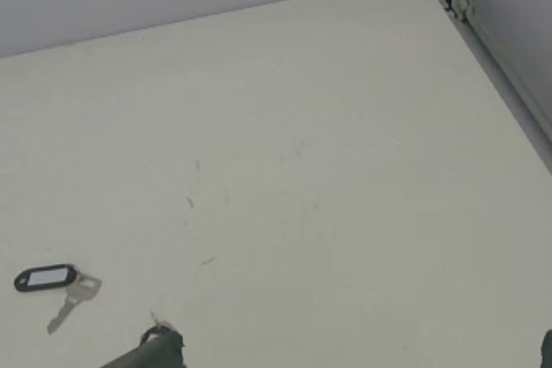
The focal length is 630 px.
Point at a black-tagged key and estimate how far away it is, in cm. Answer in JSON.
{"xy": [57, 276], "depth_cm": 47.6}
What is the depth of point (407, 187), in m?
0.514
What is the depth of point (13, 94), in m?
0.626
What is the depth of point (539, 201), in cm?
49.4
